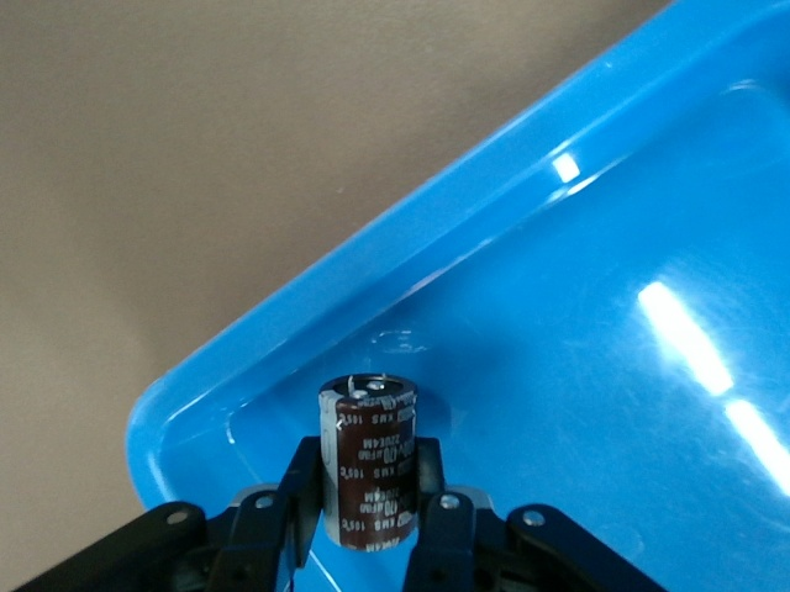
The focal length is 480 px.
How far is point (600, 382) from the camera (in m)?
0.15
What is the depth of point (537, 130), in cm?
11.5
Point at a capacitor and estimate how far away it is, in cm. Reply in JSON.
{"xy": [368, 464], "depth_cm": 13.5}
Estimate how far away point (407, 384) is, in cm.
14.7
